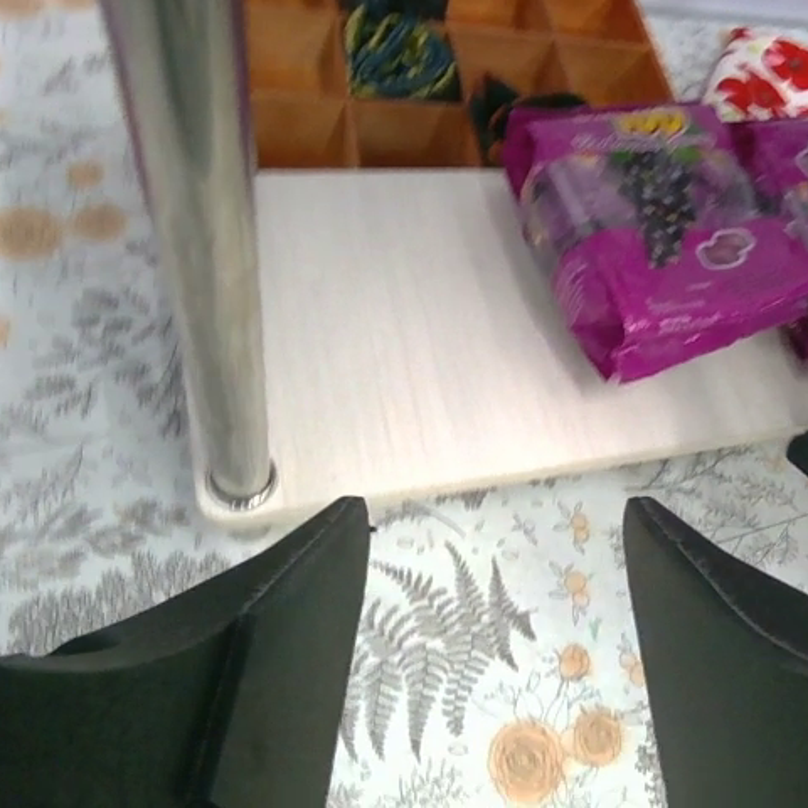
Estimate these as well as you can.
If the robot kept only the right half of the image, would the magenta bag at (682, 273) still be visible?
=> yes
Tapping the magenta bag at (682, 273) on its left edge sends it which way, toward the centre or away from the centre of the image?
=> away from the centre
